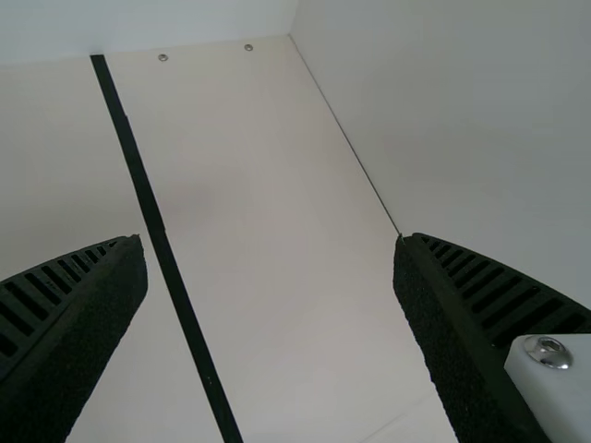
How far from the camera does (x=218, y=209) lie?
1.546 feet

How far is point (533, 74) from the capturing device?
12.39 inches

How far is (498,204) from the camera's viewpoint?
38.3cm

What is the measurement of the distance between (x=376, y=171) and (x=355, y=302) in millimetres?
198

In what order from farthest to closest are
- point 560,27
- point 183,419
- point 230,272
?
point 230,272, point 183,419, point 560,27

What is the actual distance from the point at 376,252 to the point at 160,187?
30.2 cm

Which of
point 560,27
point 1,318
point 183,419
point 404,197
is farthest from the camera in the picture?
point 404,197

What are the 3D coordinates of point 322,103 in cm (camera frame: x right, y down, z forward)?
(4.4, -19.2, 59.4)

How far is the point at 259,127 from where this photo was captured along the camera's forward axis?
542 mm

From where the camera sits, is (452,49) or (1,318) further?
(452,49)

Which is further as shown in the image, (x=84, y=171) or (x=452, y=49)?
(x=84, y=171)

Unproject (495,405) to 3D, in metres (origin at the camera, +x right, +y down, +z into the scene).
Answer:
(0.032, 0.030, 0.058)

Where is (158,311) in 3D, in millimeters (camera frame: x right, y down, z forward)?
(-154, 101, 403)

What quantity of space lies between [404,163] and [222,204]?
0.25m

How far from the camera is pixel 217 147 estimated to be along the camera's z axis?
1.669 ft

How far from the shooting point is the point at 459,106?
389mm

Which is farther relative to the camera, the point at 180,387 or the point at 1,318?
the point at 180,387

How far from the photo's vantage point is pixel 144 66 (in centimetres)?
53.3

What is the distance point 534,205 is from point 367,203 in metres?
0.23

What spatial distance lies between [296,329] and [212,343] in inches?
3.91

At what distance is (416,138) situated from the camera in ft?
1.49

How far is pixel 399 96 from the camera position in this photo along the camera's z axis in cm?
46.1

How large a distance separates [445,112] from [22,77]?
54.0 cm
